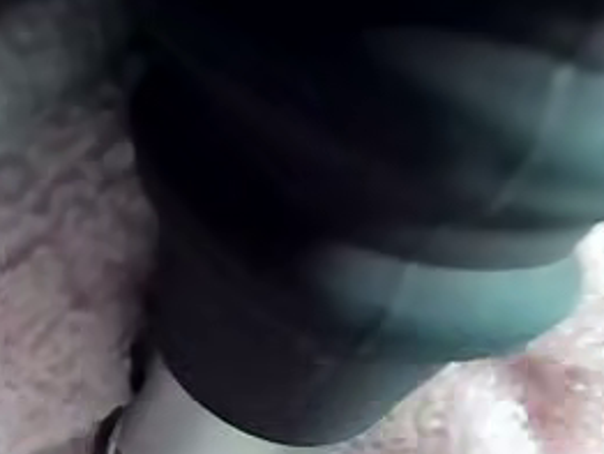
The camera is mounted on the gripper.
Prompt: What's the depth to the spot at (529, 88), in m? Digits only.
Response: 0.069

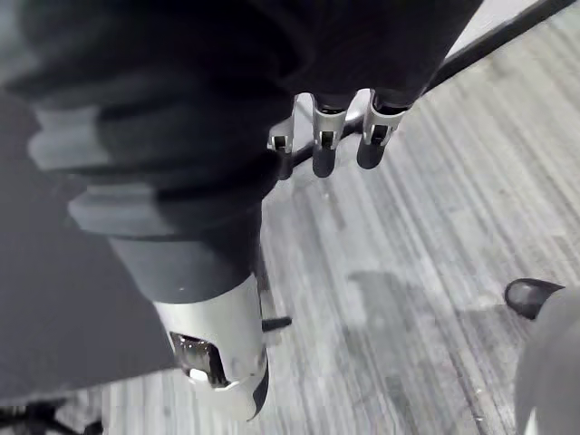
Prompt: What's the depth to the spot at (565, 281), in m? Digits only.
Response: 0.448

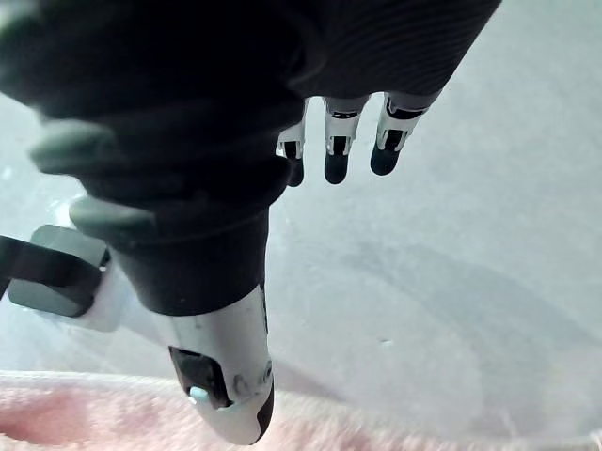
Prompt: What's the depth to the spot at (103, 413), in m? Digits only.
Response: 0.164

